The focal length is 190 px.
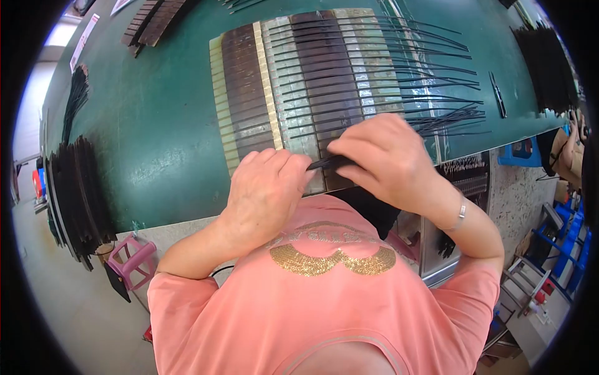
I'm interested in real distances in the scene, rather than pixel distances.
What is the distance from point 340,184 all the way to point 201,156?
21.3cm

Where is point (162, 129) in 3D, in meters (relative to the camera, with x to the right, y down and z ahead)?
(-0.243, -0.090, 0.252)

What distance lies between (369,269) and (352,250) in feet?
0.106

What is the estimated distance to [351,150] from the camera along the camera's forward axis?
173 millimetres

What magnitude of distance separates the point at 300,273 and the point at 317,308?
0.042m

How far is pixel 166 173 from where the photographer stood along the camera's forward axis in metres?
0.270

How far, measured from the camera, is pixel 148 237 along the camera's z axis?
111.7 cm

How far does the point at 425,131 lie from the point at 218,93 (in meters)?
0.310

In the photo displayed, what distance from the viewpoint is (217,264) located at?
21.8cm

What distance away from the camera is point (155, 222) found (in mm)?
294

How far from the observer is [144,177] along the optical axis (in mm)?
274

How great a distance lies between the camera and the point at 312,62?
8.72 inches

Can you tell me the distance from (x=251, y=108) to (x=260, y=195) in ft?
0.417

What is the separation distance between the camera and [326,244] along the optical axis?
0.221 metres

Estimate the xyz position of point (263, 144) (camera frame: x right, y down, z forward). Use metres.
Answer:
(-0.054, -0.049, 0.247)

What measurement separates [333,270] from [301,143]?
0.162m

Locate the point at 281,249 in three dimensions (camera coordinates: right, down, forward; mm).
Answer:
(-27, 79, 213)

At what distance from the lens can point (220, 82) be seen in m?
0.230
